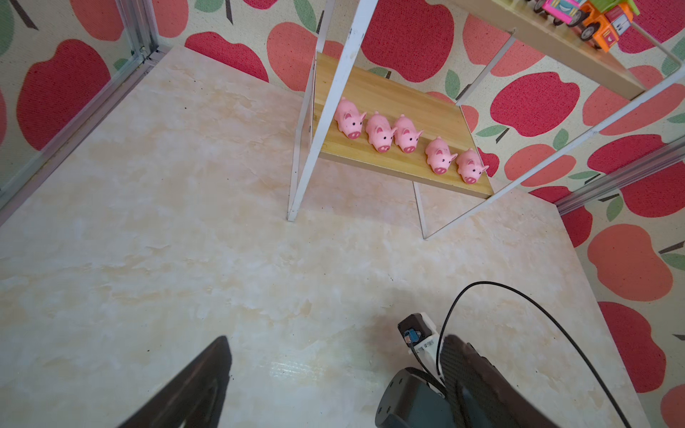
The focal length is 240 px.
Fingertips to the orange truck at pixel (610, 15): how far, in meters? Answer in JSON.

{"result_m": 0.347}

